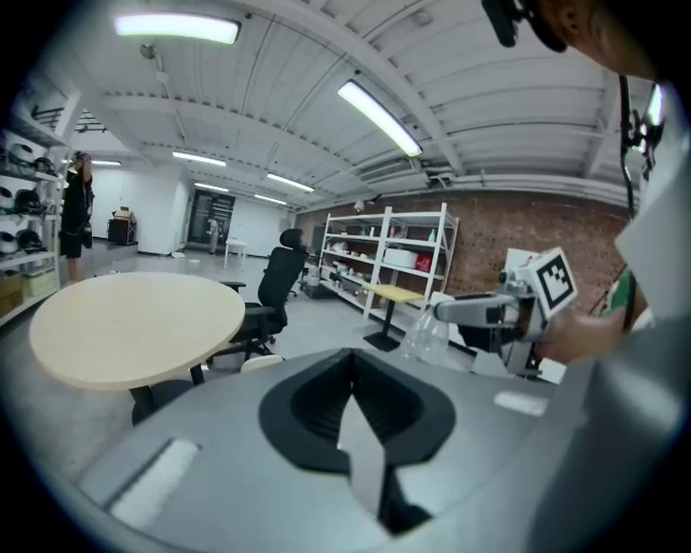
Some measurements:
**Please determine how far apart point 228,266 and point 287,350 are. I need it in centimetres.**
Around 403 centimeters.

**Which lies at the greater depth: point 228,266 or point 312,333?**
Point 228,266 is more distant.

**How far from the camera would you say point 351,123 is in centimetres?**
About 176 centimeters from the camera.

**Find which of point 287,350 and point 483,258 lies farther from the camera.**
Point 483,258, I'd say.

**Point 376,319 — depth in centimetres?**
272 centimeters from the camera.

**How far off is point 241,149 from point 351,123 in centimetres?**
I'd say 243 centimeters.

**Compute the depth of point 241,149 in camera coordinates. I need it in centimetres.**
Roughly 256 centimeters from the viewpoint.

